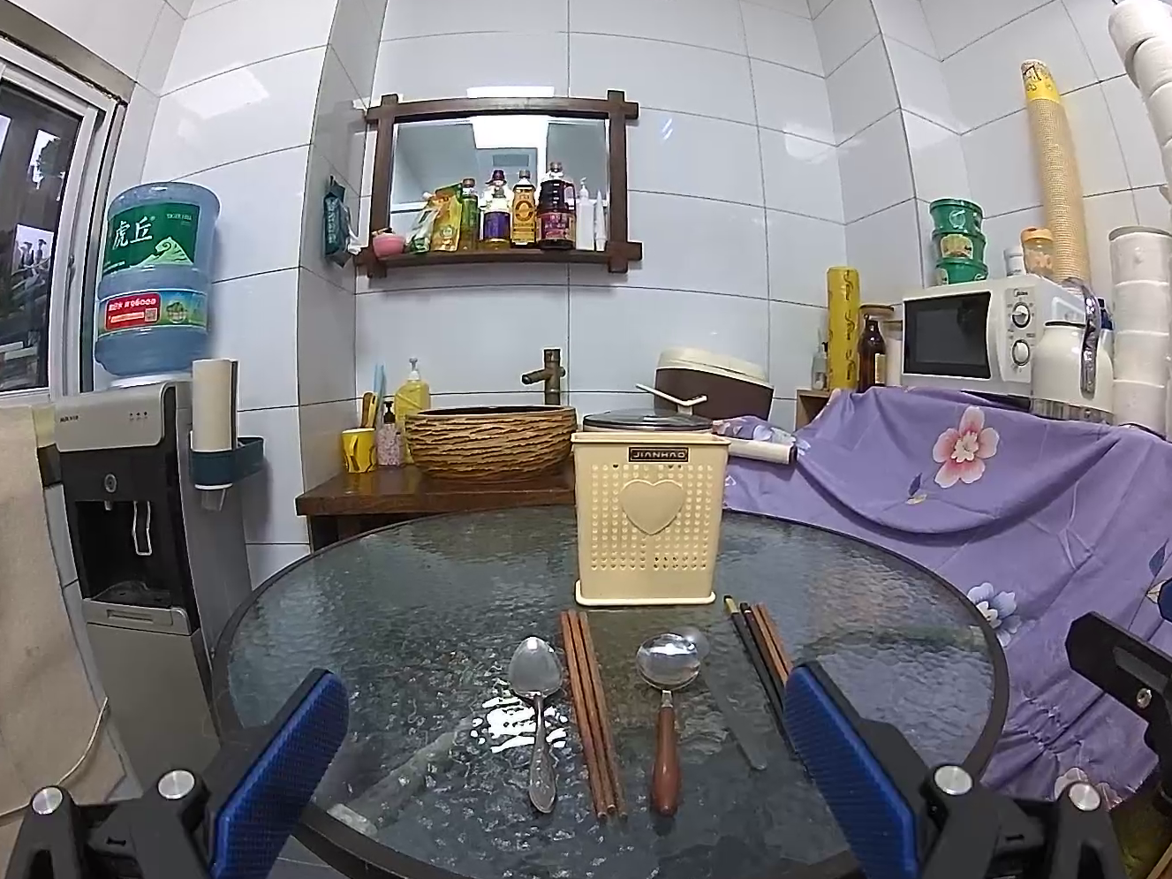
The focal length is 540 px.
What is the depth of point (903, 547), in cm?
82.4
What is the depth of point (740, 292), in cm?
144.2
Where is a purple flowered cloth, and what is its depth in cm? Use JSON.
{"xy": [1011, 519], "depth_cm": 65.4}
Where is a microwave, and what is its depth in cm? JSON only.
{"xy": [976, 338], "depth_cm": 85.1}
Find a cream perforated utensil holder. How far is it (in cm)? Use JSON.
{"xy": [649, 521], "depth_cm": 48.7}
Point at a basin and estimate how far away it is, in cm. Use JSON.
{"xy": [490, 440], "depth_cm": 105.0}
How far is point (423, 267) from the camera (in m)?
1.352
